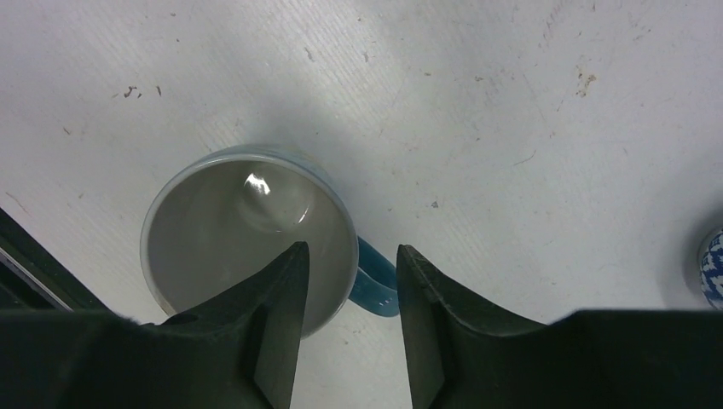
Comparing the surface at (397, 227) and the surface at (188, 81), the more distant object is the surface at (397, 227).
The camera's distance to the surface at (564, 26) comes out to 9.1 inches.
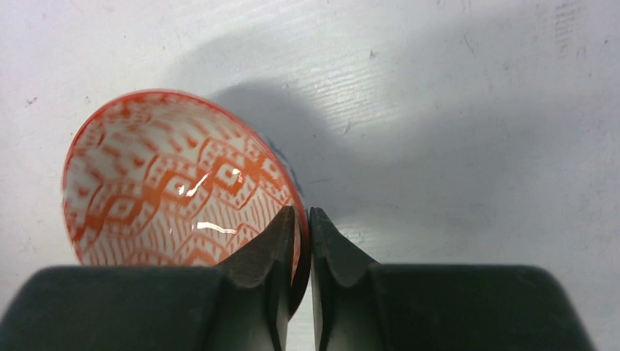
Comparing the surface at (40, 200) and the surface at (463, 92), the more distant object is the surface at (40, 200).
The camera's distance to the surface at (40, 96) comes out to 8.1 inches.
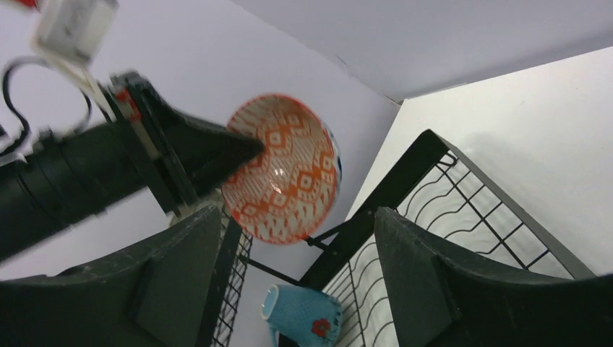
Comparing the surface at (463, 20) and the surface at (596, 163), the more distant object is the surface at (463, 20).
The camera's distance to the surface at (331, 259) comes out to 21.4 inches.
